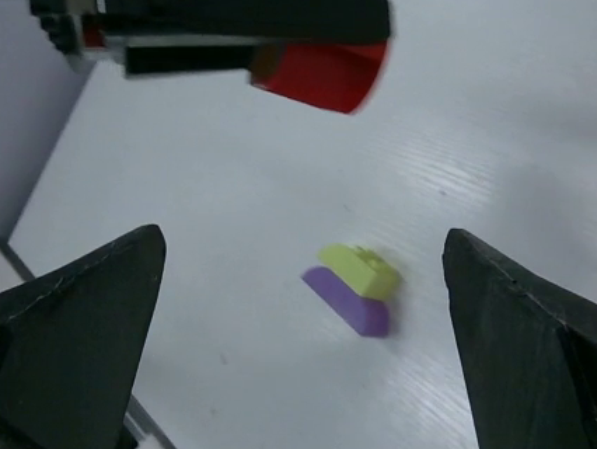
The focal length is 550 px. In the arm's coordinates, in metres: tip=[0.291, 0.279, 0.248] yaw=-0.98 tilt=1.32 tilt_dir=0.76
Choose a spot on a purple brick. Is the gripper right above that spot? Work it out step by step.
Purple brick: at (363, 315)
Going straight down, the gripper lands at: (533, 327)
Offset right in the image ≈ -0.097 m
Offset up in the image ≈ 0.011 m
Image right, in the arm's axes = (cos(yaw), sin(yaw)) = (cos(-0.98), sin(-0.98)) = (0.557, -0.830)
Image up, in the arm's axes = (-sin(yaw), cos(yaw)) = (0.830, 0.557)
Move = offset right × image right + offset up × image up = -0.097 × (0.557, -0.830) + 0.011 × (0.830, 0.557) = (-0.045, 0.087) m
Target = tip + move = (0.291, 0.279) + (-0.045, 0.087) = (0.246, 0.366) m
Distance to move = √((-0.045)² + 0.087²) = 0.098 m
Lined up (within 0.02 m)? 0.098 ≥ 0.02, so no
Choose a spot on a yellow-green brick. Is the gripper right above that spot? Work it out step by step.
Yellow-green brick: at (370, 277)
Going straight down, the gripper lands at: (533, 327)
Offset right in the image ≈ -0.090 m
Offset up in the image ≈ 0.035 m
Image right, in the arm's axes = (cos(yaw), sin(yaw)) = (cos(-0.98), sin(-0.98)) = (0.557, -0.830)
Image up, in the arm's axes = (-sin(yaw), cos(yaw)) = (0.830, 0.557)
Move = offset right × image right + offset up × image up = -0.090 × (0.557, -0.830) + 0.035 × (0.830, 0.557) = (-0.021, 0.094) m
Target = tip + move = (0.291, 0.279) + (-0.021, 0.094) = (0.270, 0.373) m
Distance to move = √((-0.021)² + 0.094²) = 0.096 m
Lined up (within 0.02 m)? 0.096 ≥ 0.02, so no
